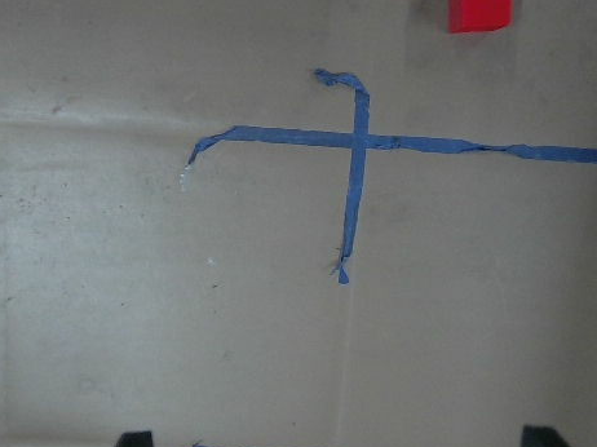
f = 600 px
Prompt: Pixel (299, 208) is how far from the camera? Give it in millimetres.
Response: 425 mm

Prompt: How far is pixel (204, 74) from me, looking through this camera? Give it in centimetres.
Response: 41 cm

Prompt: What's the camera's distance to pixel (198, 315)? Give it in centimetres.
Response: 44 cm

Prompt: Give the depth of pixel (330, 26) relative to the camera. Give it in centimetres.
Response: 40 cm

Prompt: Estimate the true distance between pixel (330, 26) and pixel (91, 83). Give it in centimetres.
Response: 17 cm

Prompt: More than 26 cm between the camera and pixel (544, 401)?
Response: yes

